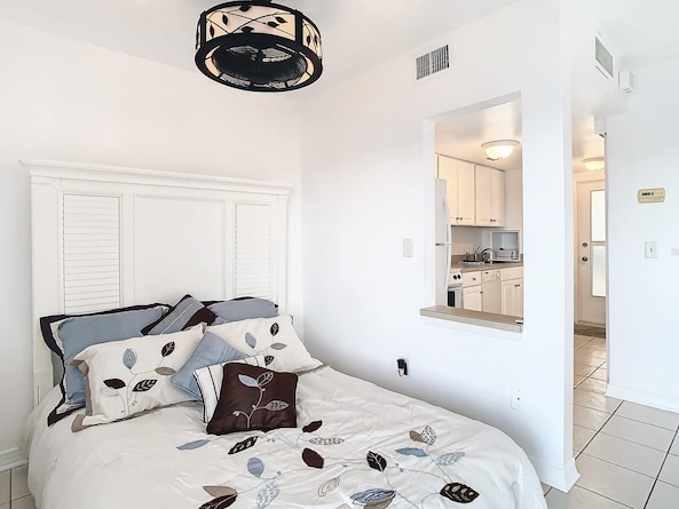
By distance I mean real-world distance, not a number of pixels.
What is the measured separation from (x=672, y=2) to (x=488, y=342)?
2.03 m

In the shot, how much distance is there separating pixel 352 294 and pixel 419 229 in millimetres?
807

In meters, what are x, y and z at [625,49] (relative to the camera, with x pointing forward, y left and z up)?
(2.56, -1.88, 1.34)

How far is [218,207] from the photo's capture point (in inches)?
116

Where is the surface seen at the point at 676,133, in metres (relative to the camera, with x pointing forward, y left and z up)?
(2.80, -2.42, 0.87)

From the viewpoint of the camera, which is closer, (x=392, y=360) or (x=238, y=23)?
(x=238, y=23)

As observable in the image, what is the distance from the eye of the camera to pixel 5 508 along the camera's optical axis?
194 centimetres

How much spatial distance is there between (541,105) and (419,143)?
2.50 feet

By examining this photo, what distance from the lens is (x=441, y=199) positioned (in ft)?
10.9

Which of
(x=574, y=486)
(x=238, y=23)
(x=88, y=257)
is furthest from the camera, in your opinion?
(x=88, y=257)

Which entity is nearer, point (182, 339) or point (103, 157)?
point (182, 339)

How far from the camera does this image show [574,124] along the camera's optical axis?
3.35 metres

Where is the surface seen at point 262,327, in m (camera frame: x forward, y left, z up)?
(2.40, 0.46, -0.44)

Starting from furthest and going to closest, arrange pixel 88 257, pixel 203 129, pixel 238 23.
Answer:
pixel 203 129 > pixel 88 257 > pixel 238 23

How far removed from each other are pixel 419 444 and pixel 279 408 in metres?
0.63

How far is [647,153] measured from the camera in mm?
2932

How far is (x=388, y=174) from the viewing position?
8.99ft

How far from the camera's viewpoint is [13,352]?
2292 mm

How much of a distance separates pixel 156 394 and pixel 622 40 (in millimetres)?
3347

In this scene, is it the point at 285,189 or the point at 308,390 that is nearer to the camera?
the point at 308,390

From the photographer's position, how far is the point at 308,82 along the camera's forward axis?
1874 mm

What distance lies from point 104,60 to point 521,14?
2.49m

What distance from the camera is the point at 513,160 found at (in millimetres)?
5083
